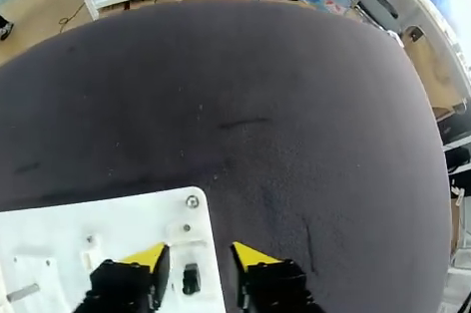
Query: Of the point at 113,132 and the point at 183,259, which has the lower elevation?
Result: point at 113,132
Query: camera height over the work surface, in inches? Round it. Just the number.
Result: 6
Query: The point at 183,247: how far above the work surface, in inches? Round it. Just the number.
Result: 1
